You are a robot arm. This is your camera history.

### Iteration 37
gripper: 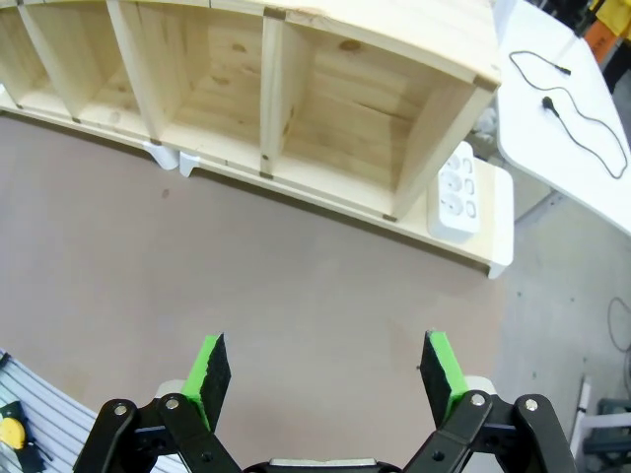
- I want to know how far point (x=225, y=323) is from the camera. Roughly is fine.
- 481 millimeters.
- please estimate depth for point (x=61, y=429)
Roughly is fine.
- 489 millimeters.
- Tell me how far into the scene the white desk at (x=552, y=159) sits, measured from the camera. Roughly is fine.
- 727 millimeters.
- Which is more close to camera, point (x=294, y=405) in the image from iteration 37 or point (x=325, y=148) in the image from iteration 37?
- Point (x=294, y=405) in the image from iteration 37.
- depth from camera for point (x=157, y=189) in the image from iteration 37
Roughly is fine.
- 544 millimeters.

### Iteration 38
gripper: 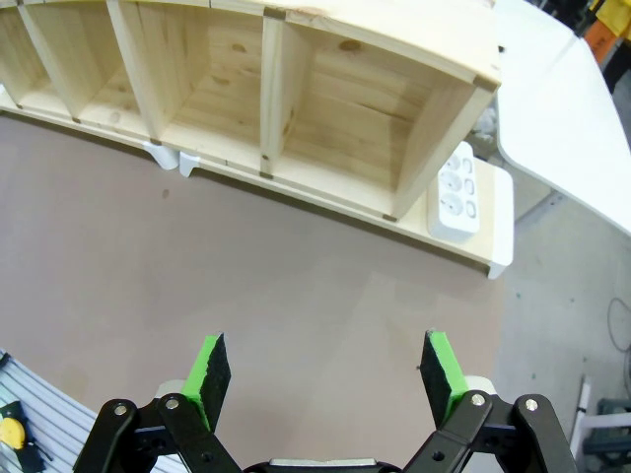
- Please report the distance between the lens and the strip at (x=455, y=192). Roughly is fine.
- 513 millimeters.
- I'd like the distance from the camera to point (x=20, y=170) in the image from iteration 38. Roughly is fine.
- 520 millimeters.

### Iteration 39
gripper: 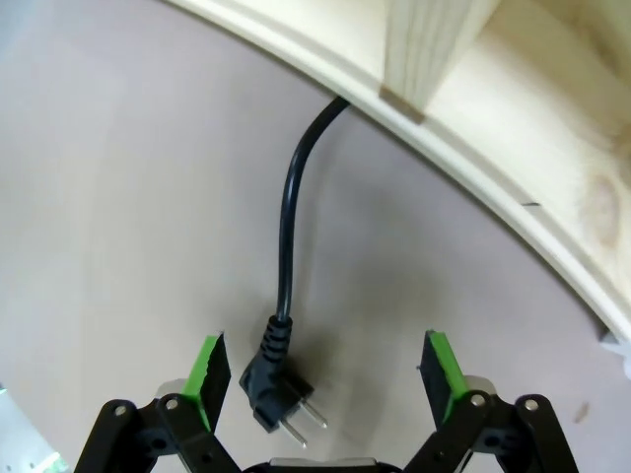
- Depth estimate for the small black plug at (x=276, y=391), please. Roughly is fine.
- 177 millimeters.
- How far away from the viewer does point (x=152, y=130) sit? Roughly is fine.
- 208 millimeters.
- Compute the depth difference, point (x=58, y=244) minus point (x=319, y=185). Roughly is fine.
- 32 millimeters.
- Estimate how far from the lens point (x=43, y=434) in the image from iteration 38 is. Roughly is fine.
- 475 millimeters.
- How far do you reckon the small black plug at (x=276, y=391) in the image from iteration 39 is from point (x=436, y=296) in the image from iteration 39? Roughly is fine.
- 101 millimeters.
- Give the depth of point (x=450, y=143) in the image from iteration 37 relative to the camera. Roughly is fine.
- 346 millimeters.
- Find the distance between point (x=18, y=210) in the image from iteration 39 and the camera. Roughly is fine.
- 234 millimeters.
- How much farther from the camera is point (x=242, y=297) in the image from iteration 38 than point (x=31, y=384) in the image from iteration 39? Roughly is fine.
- 254 millimeters.
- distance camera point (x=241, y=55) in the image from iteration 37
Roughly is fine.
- 534 millimeters.
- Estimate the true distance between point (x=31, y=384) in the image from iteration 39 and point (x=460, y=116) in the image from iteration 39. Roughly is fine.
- 395 millimeters.
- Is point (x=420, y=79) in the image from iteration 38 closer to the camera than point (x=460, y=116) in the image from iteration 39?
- No.
